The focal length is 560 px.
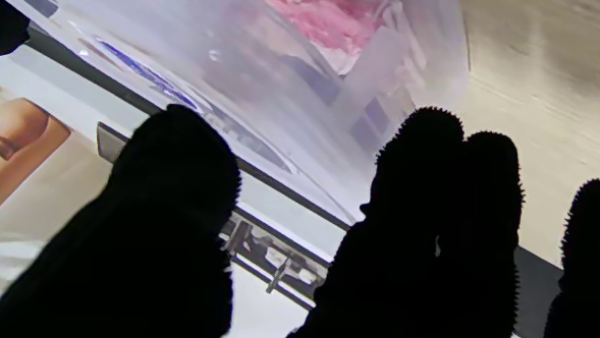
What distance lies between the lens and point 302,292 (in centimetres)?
51.8

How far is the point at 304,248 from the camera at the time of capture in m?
0.532

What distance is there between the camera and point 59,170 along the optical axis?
0.610m

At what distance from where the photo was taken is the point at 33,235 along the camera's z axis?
590mm

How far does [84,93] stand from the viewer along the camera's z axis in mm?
632

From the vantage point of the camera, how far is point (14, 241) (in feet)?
1.938

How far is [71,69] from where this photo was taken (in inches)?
25.82

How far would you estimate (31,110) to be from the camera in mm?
639

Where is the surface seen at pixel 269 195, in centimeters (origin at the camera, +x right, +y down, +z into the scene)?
(-2.6, 2.5, 55.4)

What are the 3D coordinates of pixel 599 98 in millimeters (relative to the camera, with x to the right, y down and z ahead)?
(91, -21, 156)

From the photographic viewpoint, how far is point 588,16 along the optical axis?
129 mm
